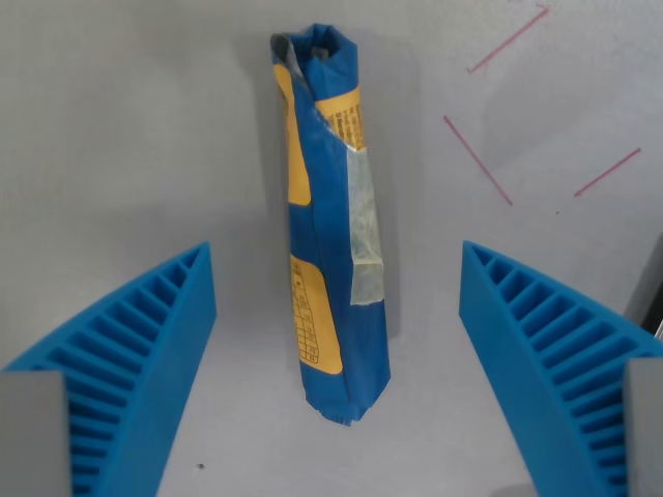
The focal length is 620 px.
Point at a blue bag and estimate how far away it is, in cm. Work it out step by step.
Location: (337, 268)
Endpoints: (315, 25), (350, 424)
Apparent size = sqrt((350 - 315)^2 + (424 - 25)^2) = 401 px
Physical size: about 15.4 cm
Depth = focal length * physical size / apparent size = 620 * 15.4 / 401 = 23.8 cm
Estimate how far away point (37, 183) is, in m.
0.242
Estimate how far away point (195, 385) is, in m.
0.281
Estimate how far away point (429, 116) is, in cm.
23.3
